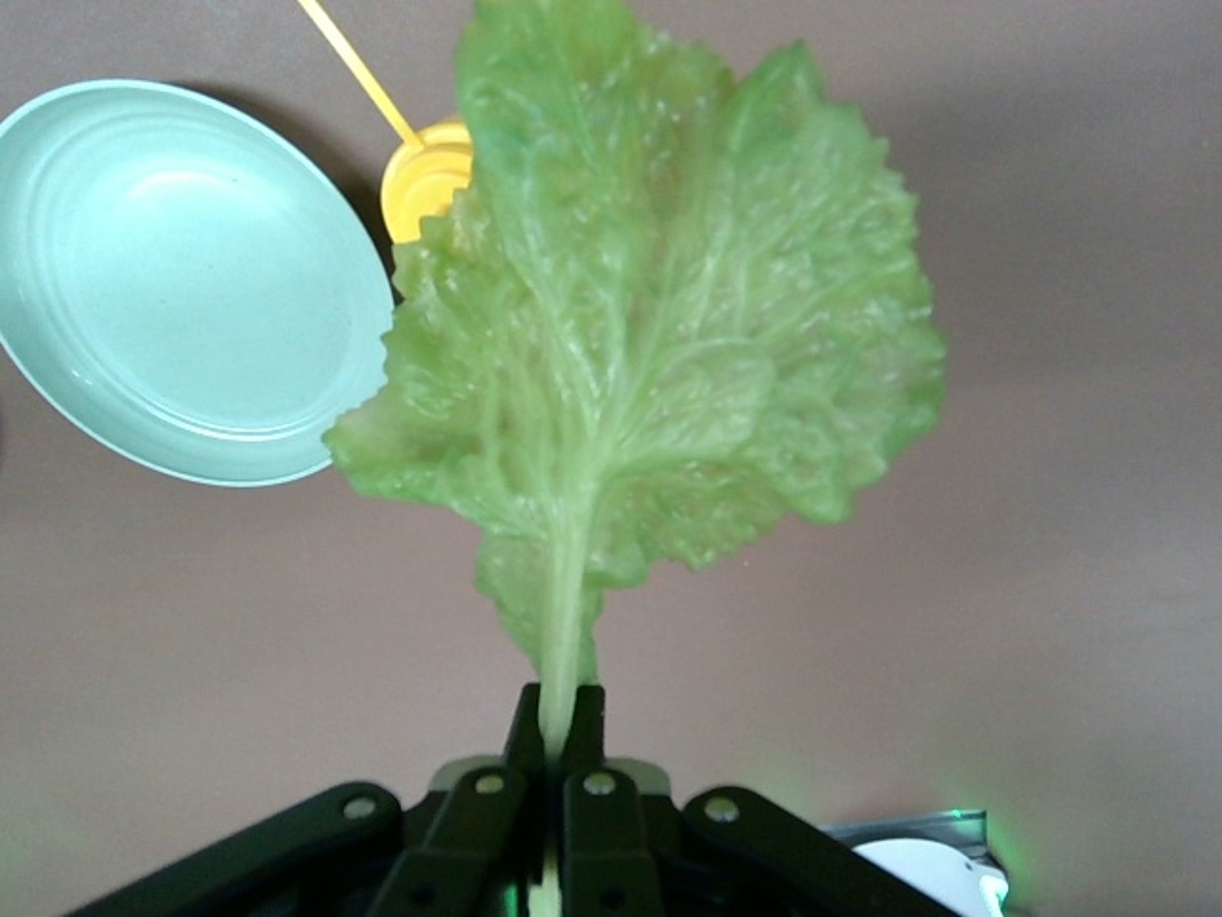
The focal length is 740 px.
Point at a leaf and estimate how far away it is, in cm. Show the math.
Location: (663, 342)
Edges: (372, 493), (851, 107)
Span in pixels = √((851 - 372)² + (493 - 107)²) = 615 px
True span ≈ 10.9 cm
Depth = focal length × true span / span in pixels = 740 × 10.9 / 615 = 13.1 cm
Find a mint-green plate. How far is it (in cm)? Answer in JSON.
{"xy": [197, 304], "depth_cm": 37.4}
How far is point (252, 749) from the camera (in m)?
0.55
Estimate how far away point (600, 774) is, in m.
0.12
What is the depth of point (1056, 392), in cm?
39.5
